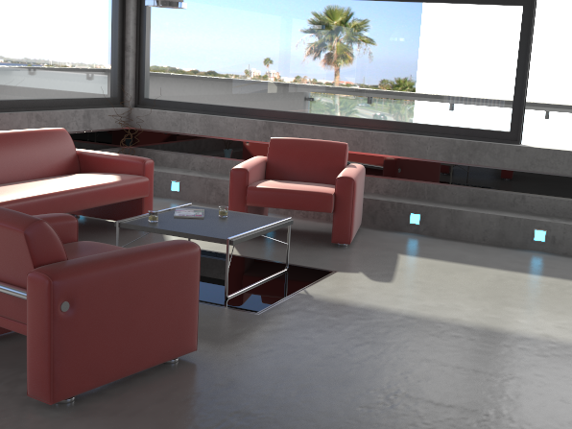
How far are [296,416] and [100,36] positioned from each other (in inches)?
276

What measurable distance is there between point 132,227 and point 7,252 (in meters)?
2.17

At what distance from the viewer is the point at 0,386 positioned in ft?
14.1

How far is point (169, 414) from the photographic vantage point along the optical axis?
4050 mm

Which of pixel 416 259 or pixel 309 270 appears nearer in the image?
pixel 309 270

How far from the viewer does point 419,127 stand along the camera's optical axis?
905cm

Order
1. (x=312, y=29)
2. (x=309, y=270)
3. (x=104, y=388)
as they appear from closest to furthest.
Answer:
1. (x=104, y=388)
2. (x=309, y=270)
3. (x=312, y=29)

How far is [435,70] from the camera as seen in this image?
895cm

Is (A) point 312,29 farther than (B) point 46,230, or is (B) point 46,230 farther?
(A) point 312,29

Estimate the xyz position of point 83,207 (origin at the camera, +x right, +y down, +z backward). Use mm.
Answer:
(-1688, -55, -7183)

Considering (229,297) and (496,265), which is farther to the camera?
(496,265)

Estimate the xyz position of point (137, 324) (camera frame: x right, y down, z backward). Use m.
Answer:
(-0.75, 0.56, -4.36)

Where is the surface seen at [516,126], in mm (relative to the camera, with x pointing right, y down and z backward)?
(2360, -903, -8614)

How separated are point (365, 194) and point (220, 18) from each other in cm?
274

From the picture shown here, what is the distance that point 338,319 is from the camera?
5665 mm

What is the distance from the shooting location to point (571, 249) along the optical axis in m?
8.04

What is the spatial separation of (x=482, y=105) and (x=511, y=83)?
0.36m

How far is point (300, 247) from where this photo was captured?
7770mm

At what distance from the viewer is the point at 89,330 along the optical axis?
410 centimetres

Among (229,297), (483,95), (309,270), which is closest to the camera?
(229,297)

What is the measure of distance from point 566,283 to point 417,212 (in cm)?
206

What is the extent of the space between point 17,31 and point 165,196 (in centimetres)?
240

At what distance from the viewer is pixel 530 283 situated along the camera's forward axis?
271 inches
